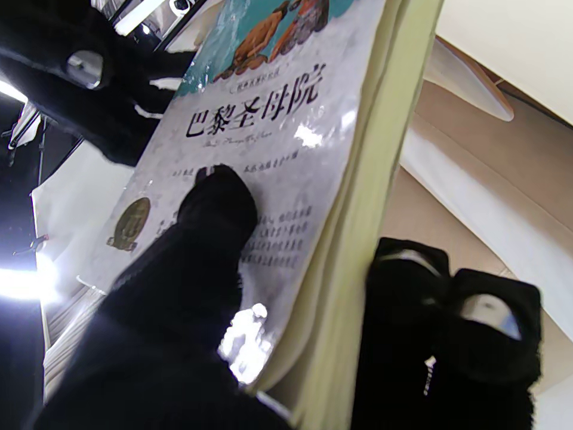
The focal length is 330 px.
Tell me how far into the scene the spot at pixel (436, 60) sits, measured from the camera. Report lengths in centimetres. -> approximately 51.2 cm
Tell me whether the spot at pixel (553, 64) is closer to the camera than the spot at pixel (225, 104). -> no
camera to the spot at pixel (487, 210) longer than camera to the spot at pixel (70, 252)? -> no
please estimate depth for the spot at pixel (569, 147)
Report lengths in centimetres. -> approximately 38.6 cm
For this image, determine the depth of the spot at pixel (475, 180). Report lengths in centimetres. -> approximately 42.2 cm
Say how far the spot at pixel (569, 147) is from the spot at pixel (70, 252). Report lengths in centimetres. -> approximately 104.6 cm
